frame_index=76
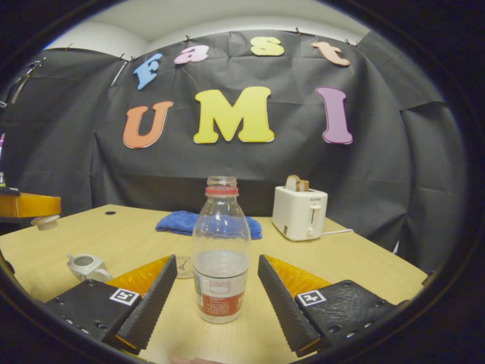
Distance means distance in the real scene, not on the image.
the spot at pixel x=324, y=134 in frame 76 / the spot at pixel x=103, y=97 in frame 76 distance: 68 inches
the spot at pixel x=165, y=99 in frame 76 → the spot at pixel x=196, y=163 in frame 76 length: 21 inches
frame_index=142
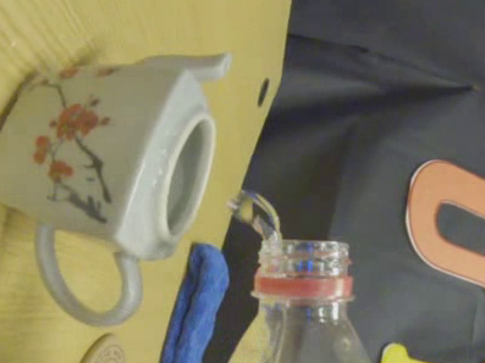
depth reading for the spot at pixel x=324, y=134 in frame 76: 25 inches
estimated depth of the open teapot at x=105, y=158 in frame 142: 4 inches
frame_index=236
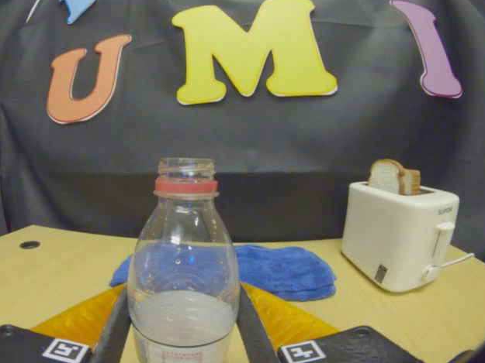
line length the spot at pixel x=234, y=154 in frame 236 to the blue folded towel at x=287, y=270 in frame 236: 12 inches
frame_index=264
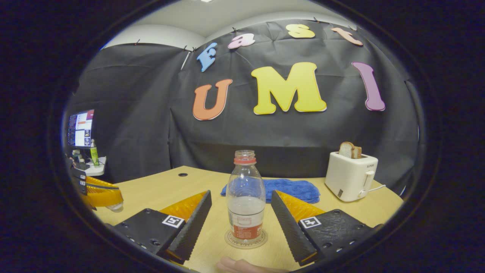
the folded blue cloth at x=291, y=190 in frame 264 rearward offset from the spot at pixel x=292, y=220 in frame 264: 13 inches
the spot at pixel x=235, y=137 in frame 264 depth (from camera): 28 inches
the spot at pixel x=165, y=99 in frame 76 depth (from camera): 32 inches
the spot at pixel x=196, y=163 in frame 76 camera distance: 30 inches
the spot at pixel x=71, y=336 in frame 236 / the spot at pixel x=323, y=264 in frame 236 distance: 16 inches
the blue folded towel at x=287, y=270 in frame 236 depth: 15 inches
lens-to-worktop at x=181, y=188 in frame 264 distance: 18 inches
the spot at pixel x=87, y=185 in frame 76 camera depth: 34 inches
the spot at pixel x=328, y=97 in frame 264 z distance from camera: 18 inches
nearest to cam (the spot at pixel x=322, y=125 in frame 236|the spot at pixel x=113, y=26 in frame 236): the spot at pixel x=322, y=125 in frame 236
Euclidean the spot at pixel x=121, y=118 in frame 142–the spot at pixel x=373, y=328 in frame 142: 29 inches
